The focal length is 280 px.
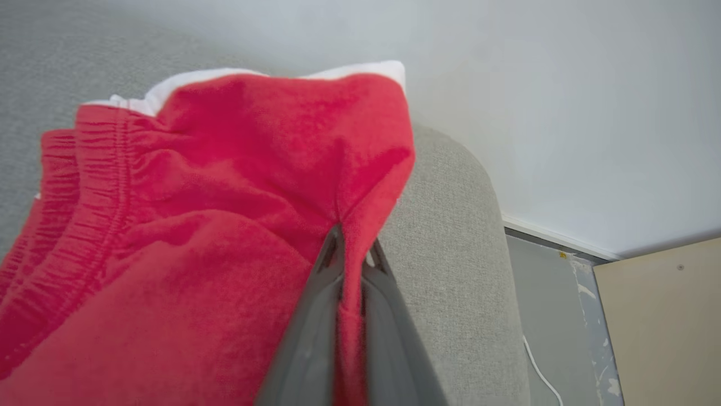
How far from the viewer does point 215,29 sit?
12.13 inches

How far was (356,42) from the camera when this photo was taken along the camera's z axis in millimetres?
317

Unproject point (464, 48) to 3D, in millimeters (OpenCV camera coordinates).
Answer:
(120, -201, 313)

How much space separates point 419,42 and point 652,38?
263 millimetres

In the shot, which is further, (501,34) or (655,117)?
(655,117)

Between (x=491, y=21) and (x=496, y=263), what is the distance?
254 millimetres

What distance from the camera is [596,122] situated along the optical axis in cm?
38.9

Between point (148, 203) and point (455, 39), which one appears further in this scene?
point (455, 39)

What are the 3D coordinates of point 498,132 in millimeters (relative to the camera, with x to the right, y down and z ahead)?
(206, -137, 410)

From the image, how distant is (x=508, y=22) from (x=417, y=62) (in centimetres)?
10.2

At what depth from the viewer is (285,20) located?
0.993 ft

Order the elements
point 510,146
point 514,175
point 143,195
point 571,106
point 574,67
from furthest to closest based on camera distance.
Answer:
point 514,175
point 510,146
point 571,106
point 574,67
point 143,195

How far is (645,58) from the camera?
0.308 m

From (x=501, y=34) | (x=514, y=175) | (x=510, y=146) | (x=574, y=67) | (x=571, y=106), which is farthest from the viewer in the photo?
(x=514, y=175)

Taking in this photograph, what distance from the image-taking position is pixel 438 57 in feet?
1.063

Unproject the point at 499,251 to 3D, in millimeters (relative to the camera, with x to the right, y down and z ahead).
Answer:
(140, 28, 276)

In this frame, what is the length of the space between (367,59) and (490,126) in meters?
0.202

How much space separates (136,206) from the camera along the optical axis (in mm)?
175

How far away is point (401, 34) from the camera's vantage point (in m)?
0.306

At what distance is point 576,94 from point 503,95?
97 millimetres

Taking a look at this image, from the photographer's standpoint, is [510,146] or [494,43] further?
[510,146]

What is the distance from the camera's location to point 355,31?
308 millimetres

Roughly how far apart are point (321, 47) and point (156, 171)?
9.49 inches
